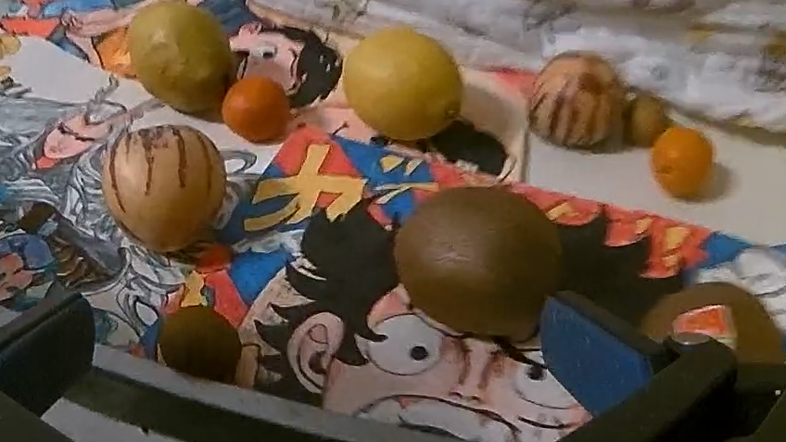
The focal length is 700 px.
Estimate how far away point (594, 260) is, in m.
0.28
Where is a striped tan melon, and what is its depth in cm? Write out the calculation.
Location: (164, 185)
Edges: (148, 128), (185, 249)
Span in pixels = √((185 - 148)² + (249 - 128)²) = 127 px
Physical span ≈ 5.2 cm
Depth = focal length × physical span / span in pixels = 700 × 5.2 / 127 = 28.7 cm
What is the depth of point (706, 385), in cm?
7.3
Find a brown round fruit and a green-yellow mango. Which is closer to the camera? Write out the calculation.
Brown round fruit: at (477, 259), depth ≈ 23.9 cm
Green-yellow mango: at (181, 56), depth ≈ 35.3 cm
Compare the depths: 23.9 < 35.3
Closer: brown round fruit
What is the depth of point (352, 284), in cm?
28.1
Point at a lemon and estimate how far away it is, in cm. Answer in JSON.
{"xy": [400, 86], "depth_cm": 33.2}
